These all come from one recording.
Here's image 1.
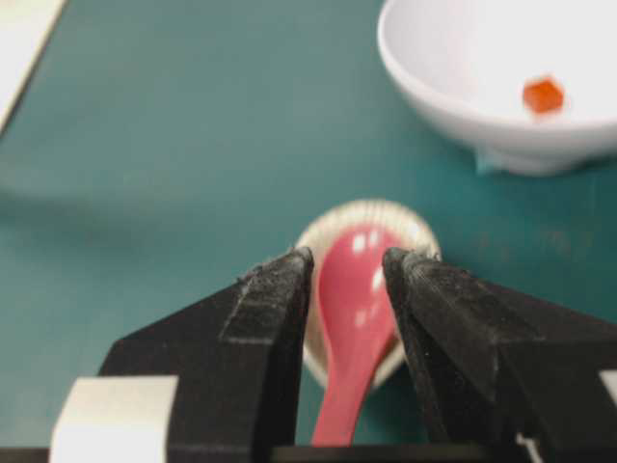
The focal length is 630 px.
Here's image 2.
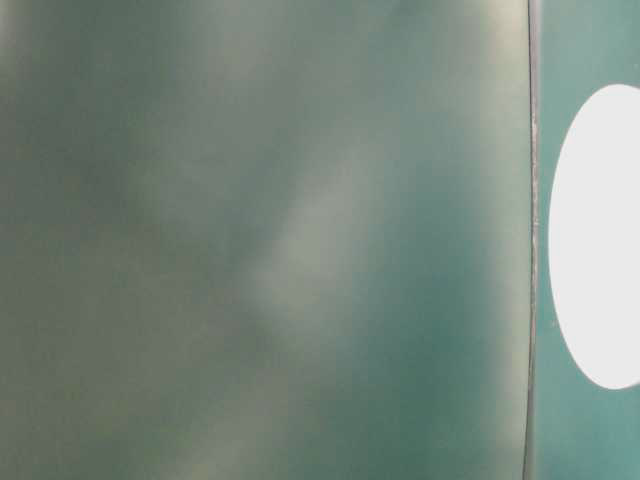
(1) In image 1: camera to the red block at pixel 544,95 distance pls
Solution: 30.1 cm
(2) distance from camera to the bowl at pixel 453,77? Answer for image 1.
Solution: 33.7 cm
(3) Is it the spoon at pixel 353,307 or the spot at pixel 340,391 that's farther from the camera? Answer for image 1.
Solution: The spoon at pixel 353,307
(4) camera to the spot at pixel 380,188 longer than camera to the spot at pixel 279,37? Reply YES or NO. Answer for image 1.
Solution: NO
